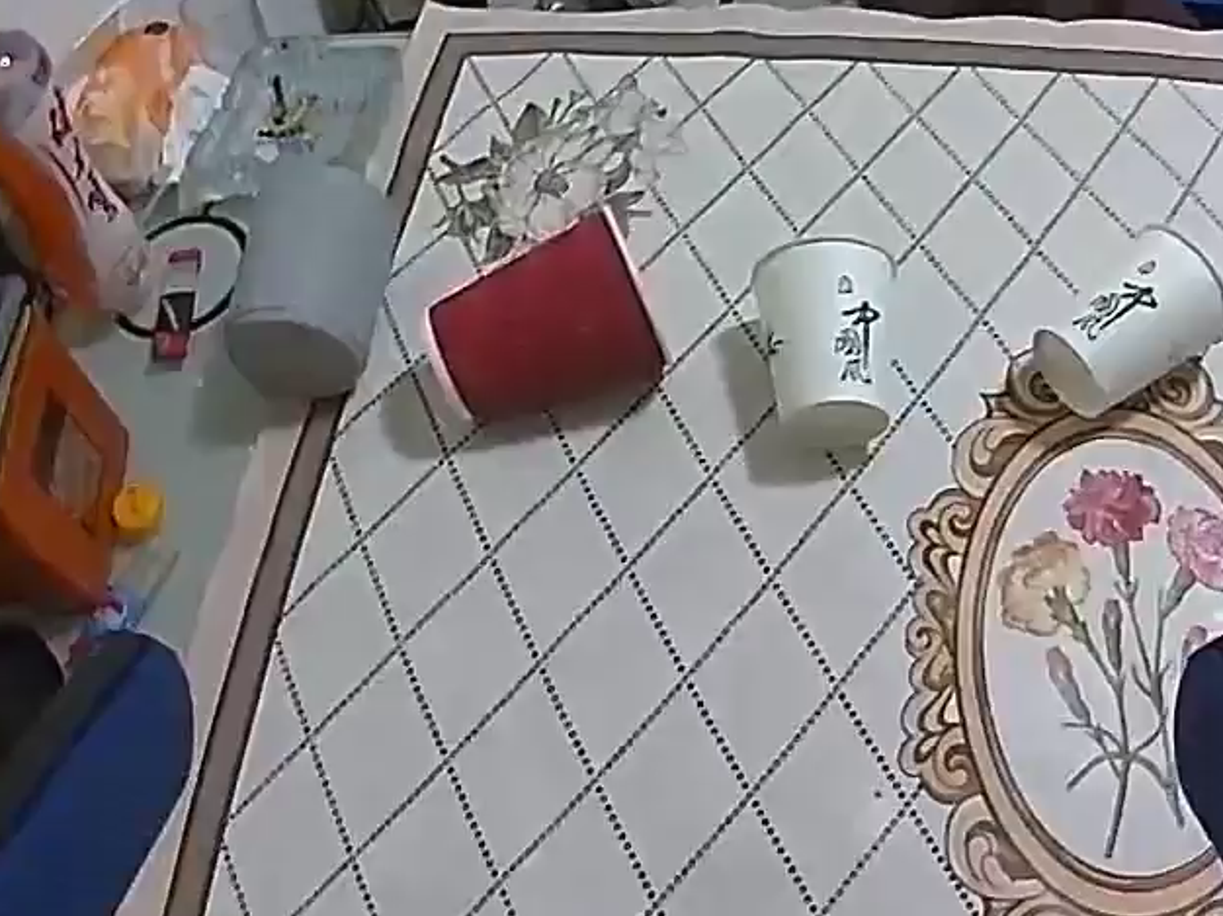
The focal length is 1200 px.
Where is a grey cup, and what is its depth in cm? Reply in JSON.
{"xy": [305, 282], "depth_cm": 60.7}
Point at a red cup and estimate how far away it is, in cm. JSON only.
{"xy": [546, 319], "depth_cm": 58.2}
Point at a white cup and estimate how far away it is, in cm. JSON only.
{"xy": [829, 334], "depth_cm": 57.6}
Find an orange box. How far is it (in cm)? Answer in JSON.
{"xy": [10, 469], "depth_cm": 50.2}
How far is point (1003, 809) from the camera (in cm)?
47.5
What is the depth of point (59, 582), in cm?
53.7
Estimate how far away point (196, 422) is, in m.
0.646
